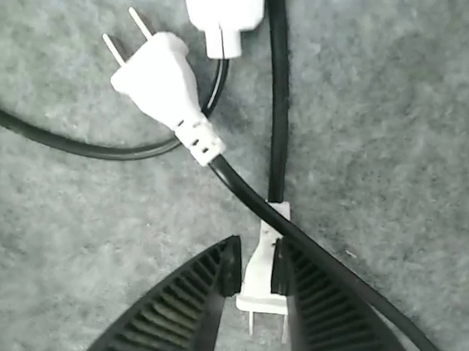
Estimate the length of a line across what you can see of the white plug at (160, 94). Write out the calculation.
Actual span ≈ 1.9 cm
Edge pixels: (145, 113), (188, 64)
Span in the image = sqrt((188 - 145)^2 + (113 - 64)^2) = 65 px
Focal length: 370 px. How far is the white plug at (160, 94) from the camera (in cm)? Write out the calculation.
Depth = focal length * actual span / span in the image = 370 * 1.9 / 65 = 10.8 cm
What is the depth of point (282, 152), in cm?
12.6
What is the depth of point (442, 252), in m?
0.135
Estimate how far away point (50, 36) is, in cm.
12.3
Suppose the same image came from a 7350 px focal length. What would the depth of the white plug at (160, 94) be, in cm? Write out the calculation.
Depth = focal length * actual span / span in the image = 7350 * 1.9 / 65 = 214.8 cm
